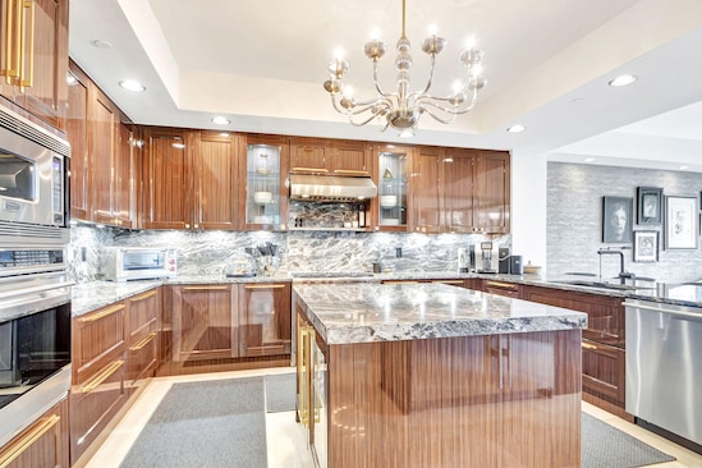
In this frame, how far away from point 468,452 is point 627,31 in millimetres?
2714

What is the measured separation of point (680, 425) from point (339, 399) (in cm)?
246

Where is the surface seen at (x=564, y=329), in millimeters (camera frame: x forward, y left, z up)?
(1527, -880, -391)

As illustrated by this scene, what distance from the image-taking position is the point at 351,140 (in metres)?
4.33

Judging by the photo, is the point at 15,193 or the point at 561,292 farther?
the point at 561,292

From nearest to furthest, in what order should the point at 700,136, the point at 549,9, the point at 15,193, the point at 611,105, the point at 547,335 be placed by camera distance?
the point at 15,193
the point at 547,335
the point at 549,9
the point at 611,105
the point at 700,136

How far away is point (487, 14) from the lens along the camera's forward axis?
2427 millimetres

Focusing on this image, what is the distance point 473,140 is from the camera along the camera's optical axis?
4.37 m

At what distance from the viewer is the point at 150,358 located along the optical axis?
10.9ft

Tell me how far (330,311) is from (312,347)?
425 mm

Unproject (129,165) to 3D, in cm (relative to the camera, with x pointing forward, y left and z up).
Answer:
(359, 216, 67)

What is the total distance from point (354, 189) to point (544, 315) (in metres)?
2.83

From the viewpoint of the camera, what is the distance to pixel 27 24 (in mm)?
1449

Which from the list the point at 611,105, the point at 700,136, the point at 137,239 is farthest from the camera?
the point at 700,136

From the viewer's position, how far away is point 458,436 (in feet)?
5.07

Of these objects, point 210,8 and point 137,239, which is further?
point 137,239

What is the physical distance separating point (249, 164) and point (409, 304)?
2.95 meters

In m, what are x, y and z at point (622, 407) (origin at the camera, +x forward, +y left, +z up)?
(2.80, -2.04, -1.30)

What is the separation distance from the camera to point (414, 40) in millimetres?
2766

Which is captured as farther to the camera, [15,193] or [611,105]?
[611,105]

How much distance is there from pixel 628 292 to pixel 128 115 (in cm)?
456

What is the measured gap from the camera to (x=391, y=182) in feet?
14.9

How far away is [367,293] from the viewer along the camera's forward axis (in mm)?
2126
